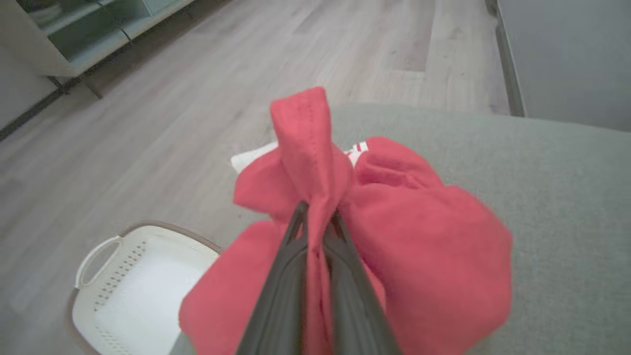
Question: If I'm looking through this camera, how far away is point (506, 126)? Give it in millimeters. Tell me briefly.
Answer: Looking through the camera, point (506, 126) is about 253 millimeters away.

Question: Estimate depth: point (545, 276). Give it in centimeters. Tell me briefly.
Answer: From where the picture was taken, point (545, 276) is about 15.6 centimeters away.

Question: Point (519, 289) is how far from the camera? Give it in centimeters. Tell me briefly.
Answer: Along the camera's viewing axis, point (519, 289) is 15.4 centimeters out.

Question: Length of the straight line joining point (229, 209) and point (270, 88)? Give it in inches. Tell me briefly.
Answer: The vector from point (229, 209) to point (270, 88) has a length of 24.1 inches.

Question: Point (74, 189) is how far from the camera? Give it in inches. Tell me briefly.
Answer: The distance from the camera to point (74, 189) is 33.0 inches.

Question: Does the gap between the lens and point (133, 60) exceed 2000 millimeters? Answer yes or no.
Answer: No

